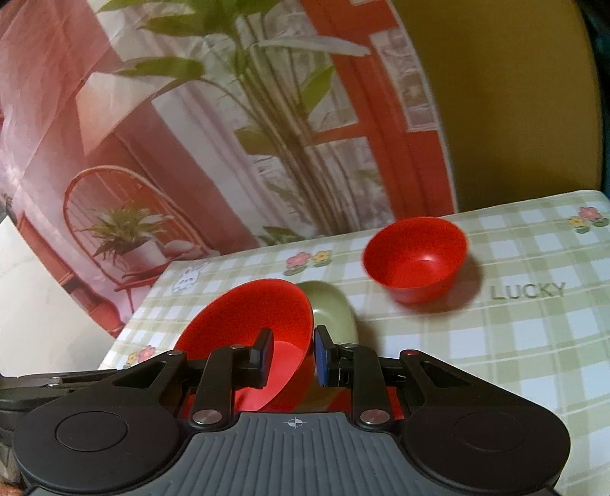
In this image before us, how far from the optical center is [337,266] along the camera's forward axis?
40.0 centimetres

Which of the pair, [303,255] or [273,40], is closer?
[273,40]

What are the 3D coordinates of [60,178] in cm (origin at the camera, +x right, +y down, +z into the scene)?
(-57.6, -21.9, 51.0)

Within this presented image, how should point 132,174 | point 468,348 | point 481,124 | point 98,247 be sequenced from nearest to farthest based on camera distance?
point 468,348 < point 481,124 < point 132,174 < point 98,247

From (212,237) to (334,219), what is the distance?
10.85 inches

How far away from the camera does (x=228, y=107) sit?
0.38 metres

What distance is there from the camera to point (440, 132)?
32.6 cm

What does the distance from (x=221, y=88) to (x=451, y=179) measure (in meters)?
0.37

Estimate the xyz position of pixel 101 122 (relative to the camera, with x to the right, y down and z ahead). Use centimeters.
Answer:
(-36.4, -27.7, 40.5)

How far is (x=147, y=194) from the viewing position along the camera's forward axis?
1.764 feet

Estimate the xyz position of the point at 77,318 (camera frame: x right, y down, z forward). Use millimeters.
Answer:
(-933, 225, 973)

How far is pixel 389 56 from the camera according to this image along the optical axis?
0.905ft

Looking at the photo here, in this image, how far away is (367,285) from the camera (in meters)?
0.34

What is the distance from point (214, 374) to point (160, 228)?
2.034 ft

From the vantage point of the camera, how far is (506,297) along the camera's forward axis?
233mm

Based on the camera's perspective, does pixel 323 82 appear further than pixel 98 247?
No

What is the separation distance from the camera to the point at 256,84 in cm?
34.5

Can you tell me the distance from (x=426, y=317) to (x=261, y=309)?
176mm

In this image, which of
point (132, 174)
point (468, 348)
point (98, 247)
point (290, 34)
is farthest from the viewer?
point (98, 247)

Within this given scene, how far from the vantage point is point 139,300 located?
82.9cm

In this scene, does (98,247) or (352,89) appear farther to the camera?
(98,247)

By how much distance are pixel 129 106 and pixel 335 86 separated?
350 mm

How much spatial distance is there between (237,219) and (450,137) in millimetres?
416
